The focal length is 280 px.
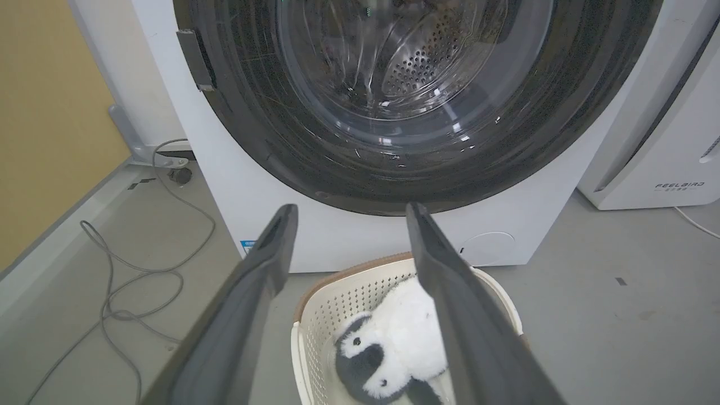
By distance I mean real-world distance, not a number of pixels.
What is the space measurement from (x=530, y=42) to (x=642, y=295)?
2.005 ft

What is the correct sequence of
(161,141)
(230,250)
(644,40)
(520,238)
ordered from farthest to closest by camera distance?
(161,141)
(230,250)
(520,238)
(644,40)

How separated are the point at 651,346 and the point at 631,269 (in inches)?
7.37

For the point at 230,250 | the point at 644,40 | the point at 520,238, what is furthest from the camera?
the point at 230,250

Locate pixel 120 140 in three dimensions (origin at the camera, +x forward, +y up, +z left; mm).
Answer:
(863, 178, 762)

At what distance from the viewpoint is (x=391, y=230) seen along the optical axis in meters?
0.503

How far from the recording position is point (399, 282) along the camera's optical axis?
495 mm

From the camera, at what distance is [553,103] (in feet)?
1.049

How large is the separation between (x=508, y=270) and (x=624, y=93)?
0.410 meters

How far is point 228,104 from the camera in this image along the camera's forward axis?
1.049ft

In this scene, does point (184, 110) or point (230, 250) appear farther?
point (230, 250)

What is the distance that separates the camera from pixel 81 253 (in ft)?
2.300

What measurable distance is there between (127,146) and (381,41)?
960mm

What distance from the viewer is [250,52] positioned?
0.303 meters

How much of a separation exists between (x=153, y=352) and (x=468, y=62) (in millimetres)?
731

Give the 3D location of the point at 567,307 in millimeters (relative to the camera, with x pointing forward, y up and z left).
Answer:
(542, -229, -430)

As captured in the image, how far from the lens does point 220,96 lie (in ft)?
1.027

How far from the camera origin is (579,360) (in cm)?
46.5

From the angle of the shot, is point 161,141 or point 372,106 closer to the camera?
point 372,106

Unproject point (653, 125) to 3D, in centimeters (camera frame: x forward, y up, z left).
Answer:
(58.2, 16.0, -67.3)

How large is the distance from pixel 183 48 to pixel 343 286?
0.384 m

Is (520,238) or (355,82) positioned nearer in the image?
(355,82)

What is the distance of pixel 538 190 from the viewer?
1.483ft
